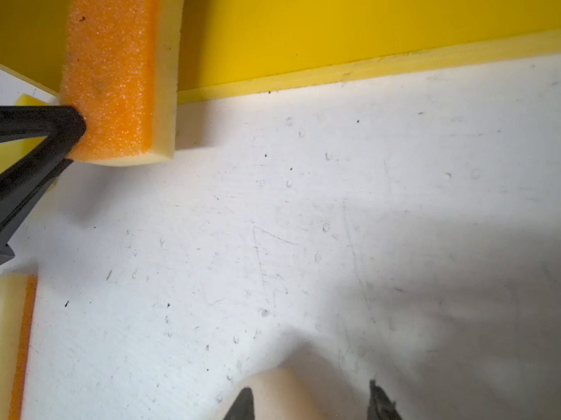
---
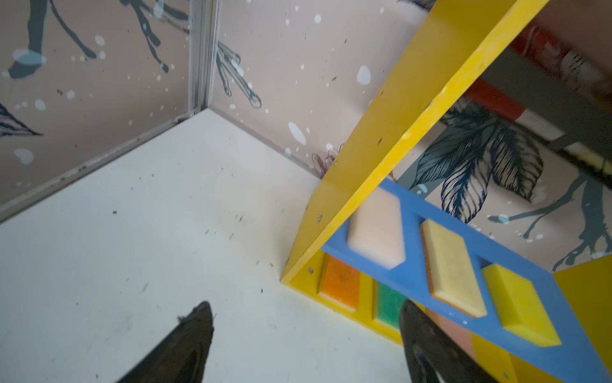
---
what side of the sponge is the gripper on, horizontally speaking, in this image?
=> Left.
